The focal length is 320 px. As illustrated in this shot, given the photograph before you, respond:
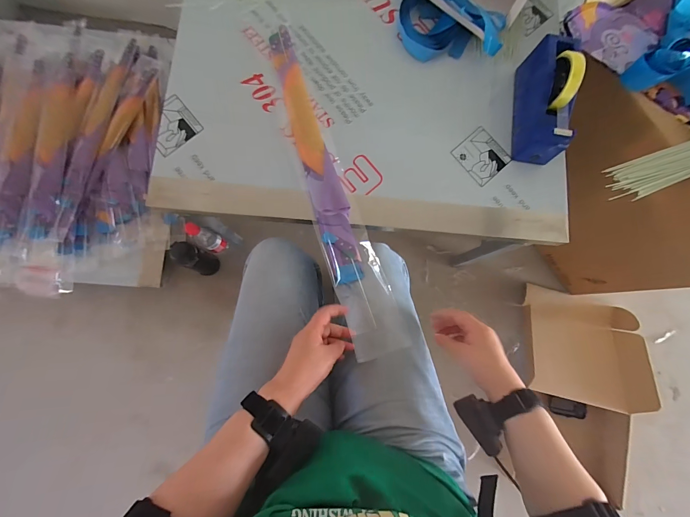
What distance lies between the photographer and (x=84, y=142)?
0.888 metres

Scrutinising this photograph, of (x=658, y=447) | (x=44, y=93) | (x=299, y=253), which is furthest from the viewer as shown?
(x=658, y=447)

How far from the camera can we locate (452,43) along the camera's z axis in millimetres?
646

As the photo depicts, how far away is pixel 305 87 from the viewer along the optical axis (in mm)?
614

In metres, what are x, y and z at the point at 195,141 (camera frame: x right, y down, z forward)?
(-0.281, -0.220, 0.600)

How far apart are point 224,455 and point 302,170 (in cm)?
43.8

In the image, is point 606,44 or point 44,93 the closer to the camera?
point 606,44

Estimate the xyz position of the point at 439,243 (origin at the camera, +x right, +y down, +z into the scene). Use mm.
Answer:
(300, -48, 1013)

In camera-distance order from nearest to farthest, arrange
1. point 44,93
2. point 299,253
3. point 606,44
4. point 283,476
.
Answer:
1. point 283,476
2. point 299,253
3. point 606,44
4. point 44,93

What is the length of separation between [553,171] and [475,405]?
1.571 feet

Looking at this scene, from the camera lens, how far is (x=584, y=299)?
1.026 meters

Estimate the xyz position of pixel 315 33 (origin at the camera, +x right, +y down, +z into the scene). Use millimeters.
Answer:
(-61, -464, 656)

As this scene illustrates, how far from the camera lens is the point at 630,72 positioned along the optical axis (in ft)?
1.887

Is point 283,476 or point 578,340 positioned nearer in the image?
point 283,476

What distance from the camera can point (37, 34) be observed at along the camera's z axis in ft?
3.150

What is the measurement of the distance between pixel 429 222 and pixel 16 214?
3.441ft

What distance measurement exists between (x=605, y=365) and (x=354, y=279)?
3.113ft

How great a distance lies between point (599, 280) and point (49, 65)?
1.670 m

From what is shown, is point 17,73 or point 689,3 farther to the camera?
point 17,73

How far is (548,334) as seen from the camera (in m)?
1.015

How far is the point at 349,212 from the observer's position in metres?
0.549

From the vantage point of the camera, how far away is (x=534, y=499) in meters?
0.363

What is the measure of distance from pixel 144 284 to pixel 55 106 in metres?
0.556
